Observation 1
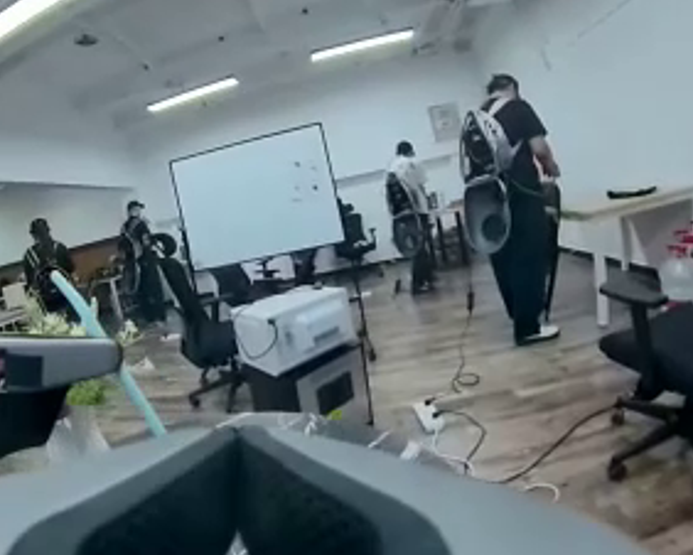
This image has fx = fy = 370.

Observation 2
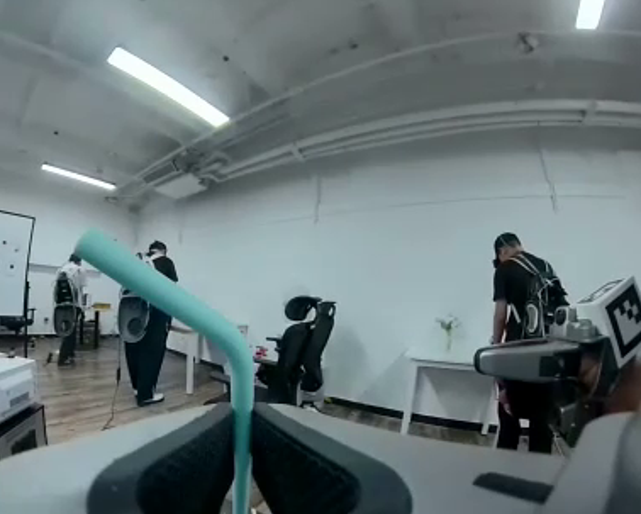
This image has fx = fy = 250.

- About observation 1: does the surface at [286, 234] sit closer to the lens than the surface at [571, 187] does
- Yes.
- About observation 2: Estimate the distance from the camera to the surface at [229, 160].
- 3.4 m.
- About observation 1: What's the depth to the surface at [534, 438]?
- 1.6 m.
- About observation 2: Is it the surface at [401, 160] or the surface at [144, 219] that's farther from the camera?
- The surface at [144, 219].
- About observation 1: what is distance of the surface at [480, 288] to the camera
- 3.9 m.
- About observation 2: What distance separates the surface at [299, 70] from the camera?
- 2.8 m.
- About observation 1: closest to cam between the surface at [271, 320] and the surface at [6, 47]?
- The surface at [271, 320].
